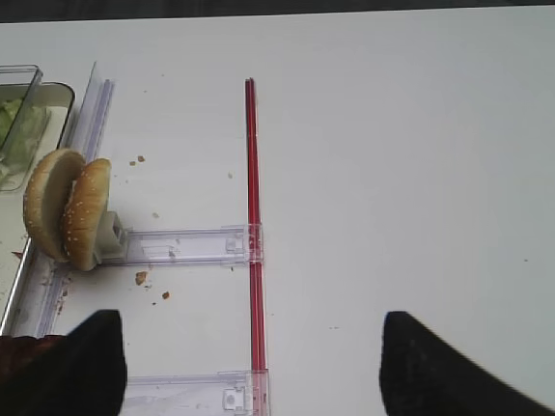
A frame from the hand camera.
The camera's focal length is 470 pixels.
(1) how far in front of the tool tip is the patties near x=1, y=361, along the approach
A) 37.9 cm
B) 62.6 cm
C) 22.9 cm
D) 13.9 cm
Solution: D
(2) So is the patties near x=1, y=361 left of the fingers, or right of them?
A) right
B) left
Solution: B
